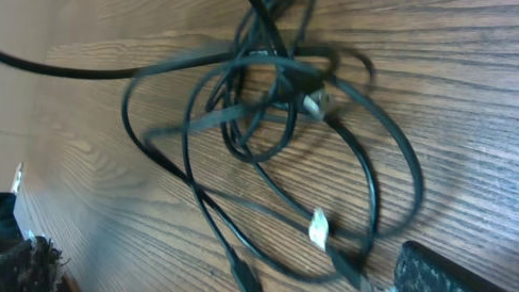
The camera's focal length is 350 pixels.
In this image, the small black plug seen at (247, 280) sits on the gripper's right.
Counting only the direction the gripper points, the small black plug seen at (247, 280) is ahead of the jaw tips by 4 inches.
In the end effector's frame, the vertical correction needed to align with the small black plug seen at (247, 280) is 5 inches down.
